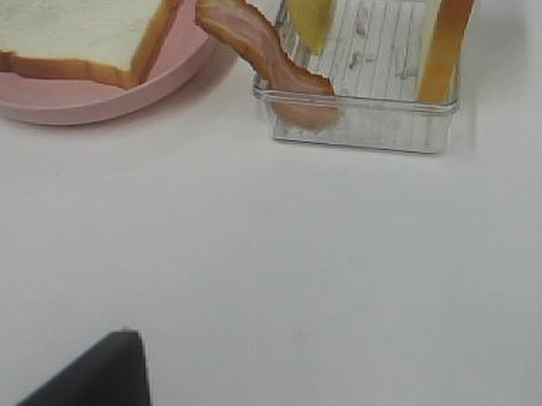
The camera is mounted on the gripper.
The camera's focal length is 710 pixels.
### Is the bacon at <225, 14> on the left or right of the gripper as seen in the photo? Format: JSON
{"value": "left"}

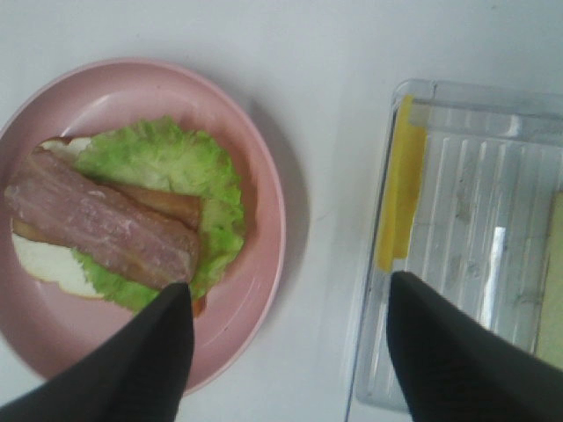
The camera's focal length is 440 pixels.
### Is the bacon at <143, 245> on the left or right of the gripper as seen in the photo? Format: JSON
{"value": "left"}

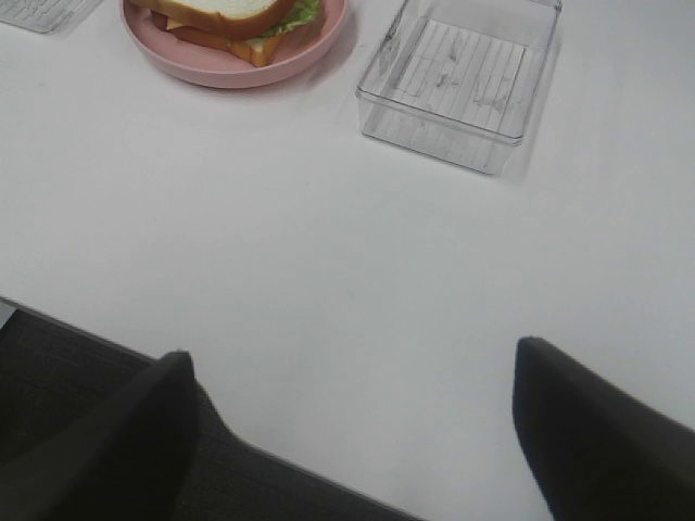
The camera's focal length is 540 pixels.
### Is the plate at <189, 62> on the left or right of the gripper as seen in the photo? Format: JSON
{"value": "left"}

